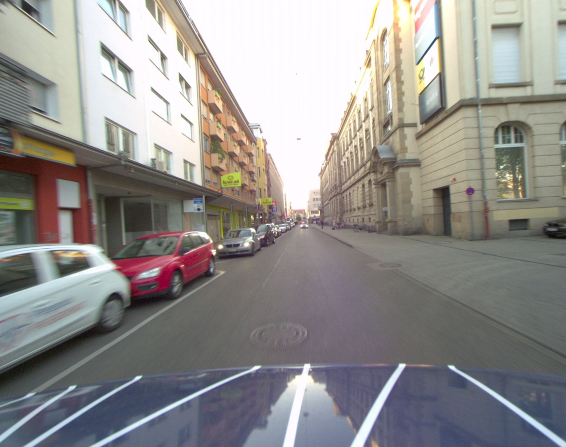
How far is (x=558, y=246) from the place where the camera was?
34.0 feet

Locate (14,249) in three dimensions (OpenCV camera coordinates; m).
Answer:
(-7.94, 0.79, 9.20)

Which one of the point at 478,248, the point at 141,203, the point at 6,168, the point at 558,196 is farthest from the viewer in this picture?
the point at 141,203

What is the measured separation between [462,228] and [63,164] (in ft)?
55.6

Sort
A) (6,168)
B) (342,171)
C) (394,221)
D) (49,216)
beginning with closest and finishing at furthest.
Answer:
(6,168)
(49,216)
(394,221)
(342,171)

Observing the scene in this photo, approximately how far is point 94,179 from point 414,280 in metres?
11.8

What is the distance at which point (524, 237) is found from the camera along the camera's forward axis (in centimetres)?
1332

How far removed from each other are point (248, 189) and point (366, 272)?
3368cm

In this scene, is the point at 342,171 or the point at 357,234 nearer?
the point at 357,234

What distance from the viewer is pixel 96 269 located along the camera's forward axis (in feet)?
15.5

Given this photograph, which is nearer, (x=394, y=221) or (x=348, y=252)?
(x=348, y=252)

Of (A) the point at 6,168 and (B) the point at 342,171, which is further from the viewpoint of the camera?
(B) the point at 342,171

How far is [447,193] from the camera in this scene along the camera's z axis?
55.7 feet

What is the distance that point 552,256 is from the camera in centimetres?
866

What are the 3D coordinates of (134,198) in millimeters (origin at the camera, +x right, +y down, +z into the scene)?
(-7478, -1287, 15175)

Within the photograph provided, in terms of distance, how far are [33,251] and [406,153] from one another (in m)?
20.1

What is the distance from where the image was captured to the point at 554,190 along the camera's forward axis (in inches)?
519

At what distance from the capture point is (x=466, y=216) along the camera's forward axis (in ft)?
44.8

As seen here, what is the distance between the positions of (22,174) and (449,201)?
1945 cm

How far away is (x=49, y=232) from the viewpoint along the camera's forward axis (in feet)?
30.1

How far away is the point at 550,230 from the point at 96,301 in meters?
16.7

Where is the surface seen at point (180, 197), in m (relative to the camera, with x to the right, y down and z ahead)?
(-6.43, -1.68, 18.68)

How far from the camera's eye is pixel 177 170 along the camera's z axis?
60.7 ft
